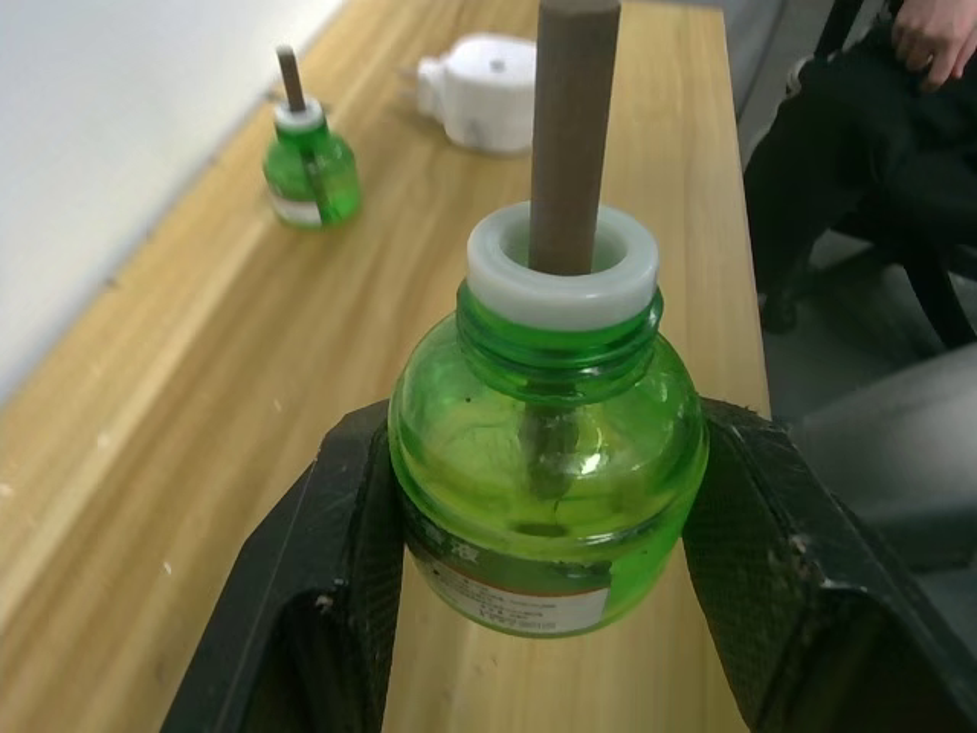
Prompt: the green liquid bottle at (310, 164) how wide
Options: 18cm | 4cm | 9cm
Response: 4cm

Prompt: What is the distance between the camera and the white cap at (290, 121)?
Options: 27cm | 8cm | 15cm | 50cm
Response: 27cm

Prompt: Need depth of the green liquid bottle at (310, 164) from the camera.
Options: 55cm | 28cm
Response: 28cm

